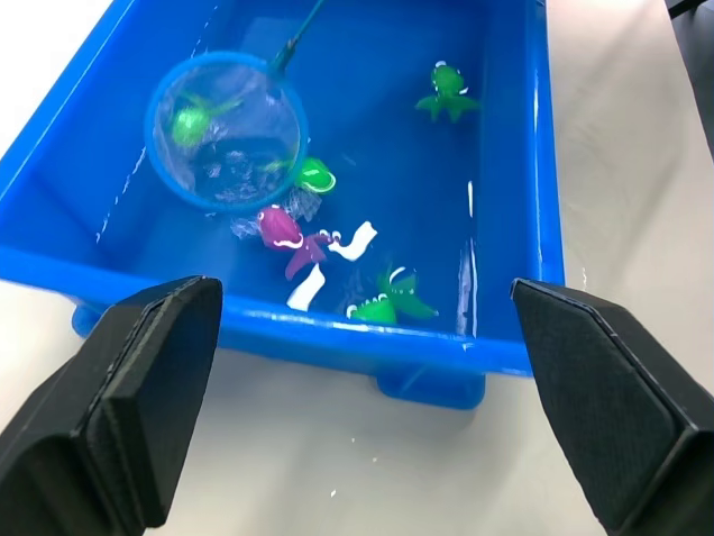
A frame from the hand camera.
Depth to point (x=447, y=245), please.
That's 0.208 m.
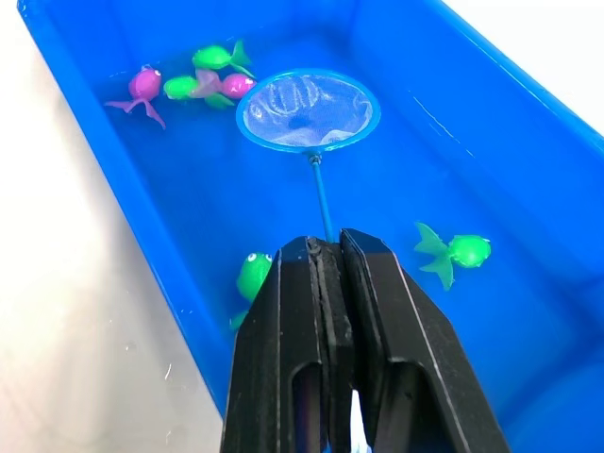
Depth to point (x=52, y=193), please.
That's 0.207 m.
